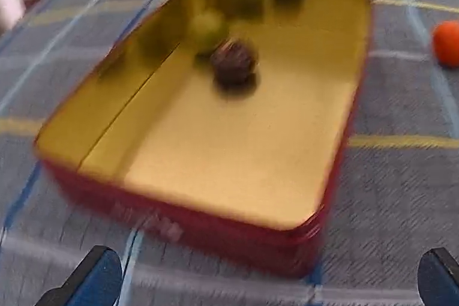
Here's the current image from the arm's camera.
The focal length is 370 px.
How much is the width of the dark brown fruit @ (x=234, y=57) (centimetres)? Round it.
4 centimetres
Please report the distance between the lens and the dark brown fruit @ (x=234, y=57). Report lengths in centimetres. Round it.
28 centimetres
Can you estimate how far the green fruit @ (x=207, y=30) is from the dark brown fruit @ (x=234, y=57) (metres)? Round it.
0.05 metres
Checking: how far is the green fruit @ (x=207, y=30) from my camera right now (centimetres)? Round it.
31 centimetres
